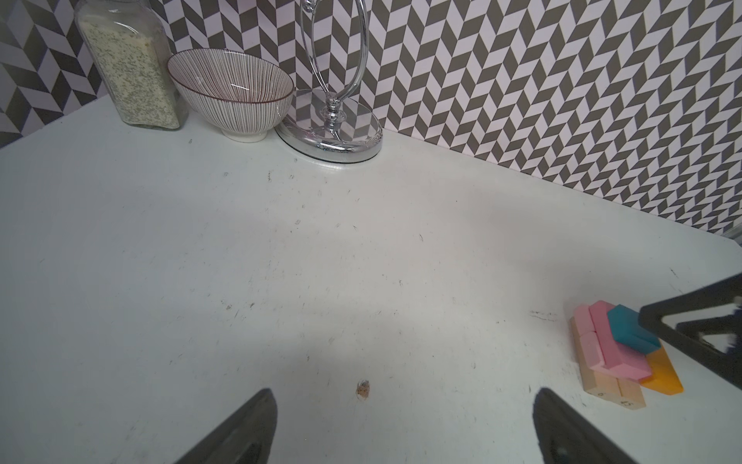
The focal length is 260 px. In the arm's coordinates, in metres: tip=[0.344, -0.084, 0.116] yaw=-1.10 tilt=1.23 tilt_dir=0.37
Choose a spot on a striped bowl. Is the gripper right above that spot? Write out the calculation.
Striped bowl: pixel (235, 87)
Where the gripper would land: (355, 449)
Gap right in the image ≈ -0.188 m
Gap up in the image ≈ 0.332 m
Image right, in the arm's axes = (cos(yaw), sin(yaw)) = (cos(-1.10), sin(-1.10)) = (0.454, -0.891)
Image up, in the arm's axes = (-sin(yaw), cos(yaw)) = (0.891, 0.454)
Move = gap right × image right + gap up × image up = -0.188 × (0.454, -0.891) + 0.332 × (0.891, 0.454) = (0.210, 0.318) m
New position = tip + move = (0.344, -0.084) + (0.210, 0.318) = (0.554, 0.234) m
Distance to move = √(0.210² + 0.318²) = 0.381 m
Lined up (within 0.02 m)? 0.381 ≥ 0.02, so no
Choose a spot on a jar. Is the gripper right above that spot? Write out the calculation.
Jar: pixel (119, 26)
Where the gripper would land: (355, 449)
Gap right in the image ≈ -0.238 m
Gap up in the image ≈ 0.255 m
Image right, in the arm's axes = (cos(yaw), sin(yaw)) = (cos(-1.10), sin(-1.10)) = (0.454, -0.891)
Image up, in the arm's axes = (-sin(yaw), cos(yaw)) = (0.891, 0.454)
Move = gap right × image right + gap up × image up = -0.238 × (0.454, -0.891) + 0.255 × (0.891, 0.454) = (0.119, 0.328) m
New position = tip + move = (0.344, -0.084) + (0.119, 0.328) = (0.463, 0.244) m
Distance to move = √(0.119² + 0.328²) = 0.349 m
Lined up (within 0.02 m)? 0.349 ≥ 0.02, so no
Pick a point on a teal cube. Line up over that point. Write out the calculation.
Teal cube: pixel (632, 335)
Where the gripper would land: (355, 449)
Gap right in the image ≈ 0.218 m
Gap up in the image ≈ 0.072 m
Image right, in the arm's axes = (cos(yaw), sin(yaw)) = (cos(-1.10), sin(-1.10)) = (0.454, -0.891)
Image up, in the arm's axes = (-sin(yaw), cos(yaw)) = (0.891, 0.454)
Move = gap right × image right + gap up × image up = 0.218 × (0.454, -0.891) + 0.072 × (0.891, 0.454) = (0.163, -0.162) m
New position = tip + move = (0.344, -0.084) + (0.163, -0.162) = (0.507, -0.246) m
Distance to move = √(0.163² + (-0.162)²) = 0.230 m
Already lined up (within 0.02 m)? 0.230 ≥ 0.02, so no
